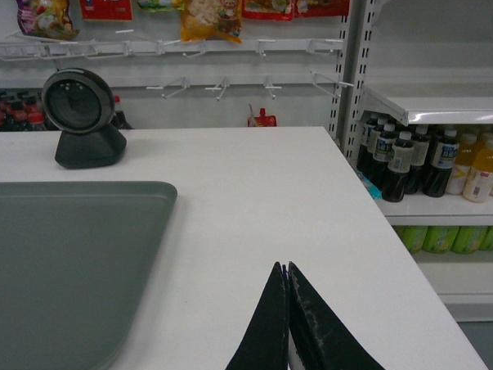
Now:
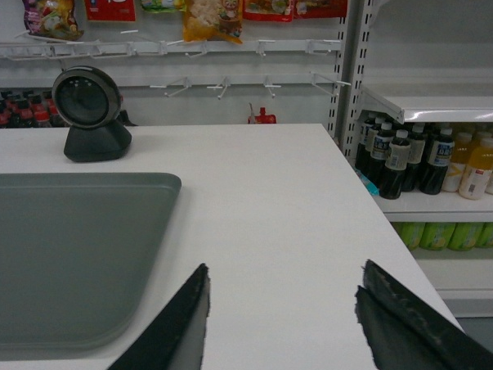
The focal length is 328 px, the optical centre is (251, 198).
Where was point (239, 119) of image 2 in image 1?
[239, 121]
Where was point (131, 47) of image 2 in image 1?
[127, 46]
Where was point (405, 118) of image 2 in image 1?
[409, 120]
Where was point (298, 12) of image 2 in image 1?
[298, 11]
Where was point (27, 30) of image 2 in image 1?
[20, 30]
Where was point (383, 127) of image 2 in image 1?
[386, 128]
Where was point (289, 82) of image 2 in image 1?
[290, 82]
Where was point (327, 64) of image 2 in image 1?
[328, 63]
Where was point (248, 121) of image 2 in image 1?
[248, 122]
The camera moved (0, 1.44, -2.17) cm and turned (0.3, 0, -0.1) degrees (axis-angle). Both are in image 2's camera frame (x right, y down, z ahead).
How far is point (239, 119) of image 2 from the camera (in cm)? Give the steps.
Same point in image 1: (239, 121)
Lens distortion: small
Without the rotation = (239, 121) rotated by (-0.3, 0, 0.1) degrees = (239, 123)
Parallax in y = 123 - 119 = 4 px, too small to triangulate
Estimated depth ≈ 115.7 cm
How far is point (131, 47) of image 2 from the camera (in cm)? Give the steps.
Same point in image 1: (127, 46)
Lens distortion: small
Without the rotation = (127, 46) rotated by (-0.3, 0, 0.1) degrees = (128, 48)
Parallax in x = 128 - 131 = -3 px, too small to triangulate
Estimated depth ≈ 100.5 cm
